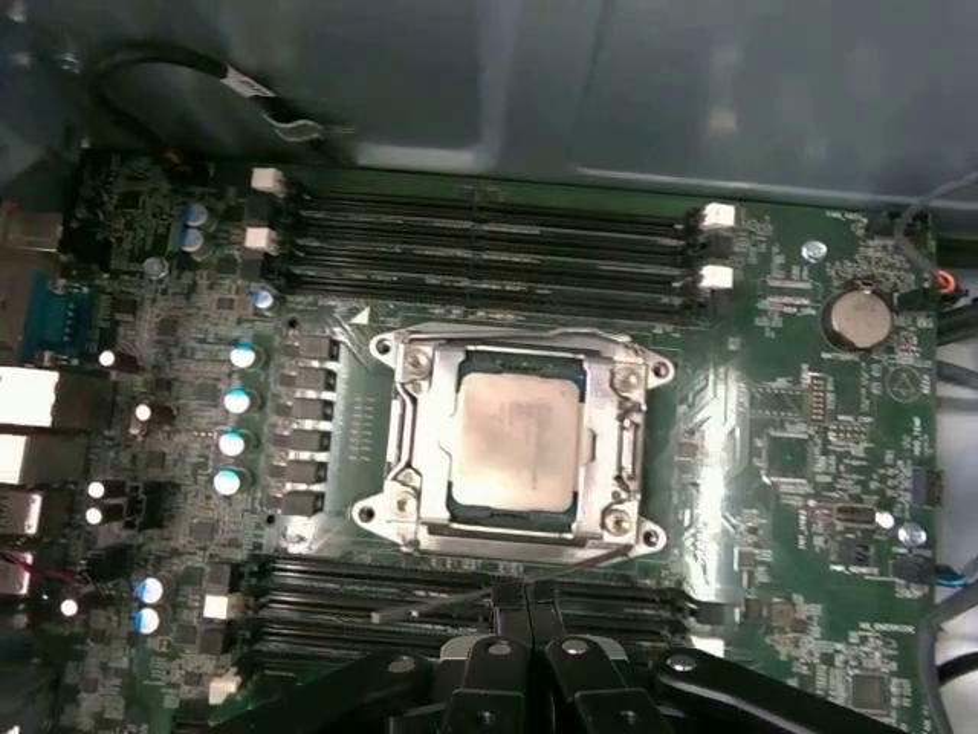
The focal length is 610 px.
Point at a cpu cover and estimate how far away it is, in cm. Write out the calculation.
Location: (616, 399)
Edge pixels: (391, 437), (641, 450)
Apparent size = √((641 - 391)² + (450 - 437)²) = 250 px
Physical size ≈ 8.2 cm
Distance from the camera = focal length × physical size / apparent size = 610 × 8.2 / 250 = 20.0 cm
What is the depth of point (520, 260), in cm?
20.8
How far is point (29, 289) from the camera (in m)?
0.193
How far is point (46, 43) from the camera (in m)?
0.153
